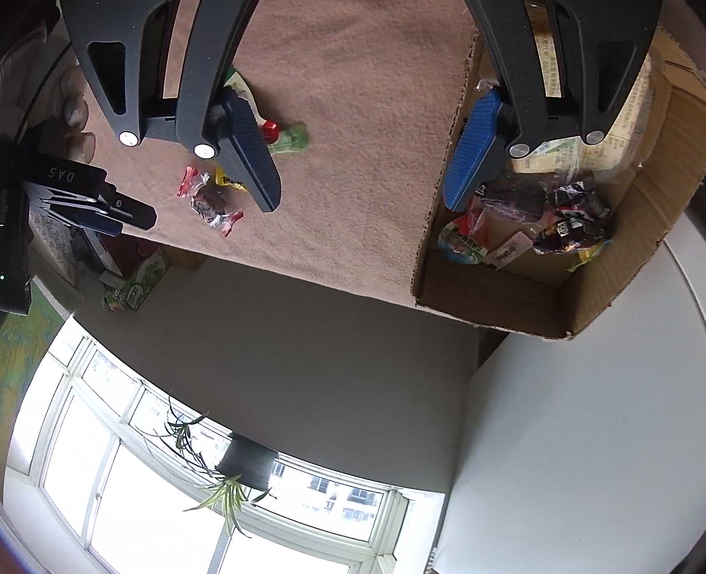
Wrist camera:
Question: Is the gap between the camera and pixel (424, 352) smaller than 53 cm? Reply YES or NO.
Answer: NO

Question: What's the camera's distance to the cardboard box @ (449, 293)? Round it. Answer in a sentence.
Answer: The depth of the cardboard box @ (449, 293) is 23 cm.

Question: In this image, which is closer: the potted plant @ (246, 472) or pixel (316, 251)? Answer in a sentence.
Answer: Of the potted plant @ (246, 472) and pixel (316, 251), nearest the camera position is pixel (316, 251).

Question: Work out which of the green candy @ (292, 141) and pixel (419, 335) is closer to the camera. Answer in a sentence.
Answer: Of the green candy @ (292, 141) and pixel (419, 335), the lower depth value goes to the green candy @ (292, 141).

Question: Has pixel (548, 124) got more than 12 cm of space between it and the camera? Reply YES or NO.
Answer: NO

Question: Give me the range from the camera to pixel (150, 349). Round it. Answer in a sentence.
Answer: The depth of pixel (150, 349) is 73 cm.

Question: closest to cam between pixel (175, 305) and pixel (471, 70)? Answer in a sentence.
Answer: Looking at pixel (175, 305) and pixel (471, 70), what sits nearer the lens is pixel (471, 70).

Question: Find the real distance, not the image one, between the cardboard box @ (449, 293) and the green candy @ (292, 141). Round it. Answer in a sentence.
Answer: The distance from the cardboard box @ (449, 293) to the green candy @ (292, 141) is 19 cm.

